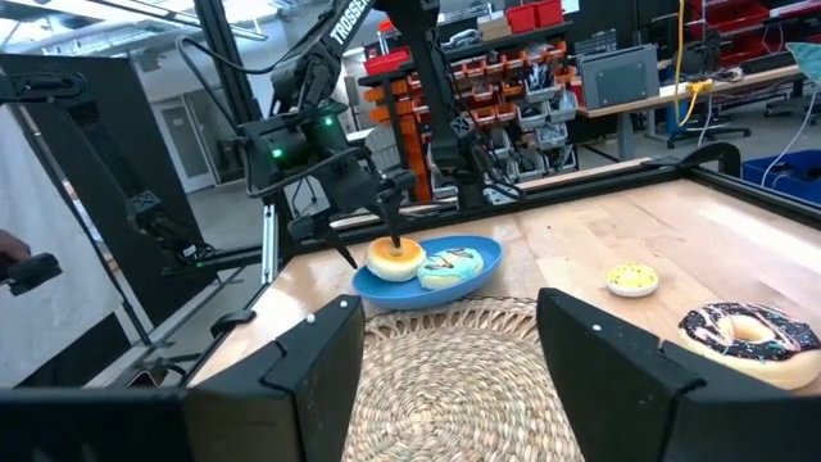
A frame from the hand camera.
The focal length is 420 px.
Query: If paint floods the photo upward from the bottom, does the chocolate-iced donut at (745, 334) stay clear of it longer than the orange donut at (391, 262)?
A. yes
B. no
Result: B.
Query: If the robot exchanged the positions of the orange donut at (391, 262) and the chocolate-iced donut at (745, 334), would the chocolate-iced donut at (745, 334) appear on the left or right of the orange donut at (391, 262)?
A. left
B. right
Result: A.
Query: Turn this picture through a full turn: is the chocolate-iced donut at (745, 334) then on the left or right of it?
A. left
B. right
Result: B.
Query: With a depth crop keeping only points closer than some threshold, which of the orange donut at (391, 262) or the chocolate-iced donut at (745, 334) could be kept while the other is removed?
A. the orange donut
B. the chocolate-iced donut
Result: B.
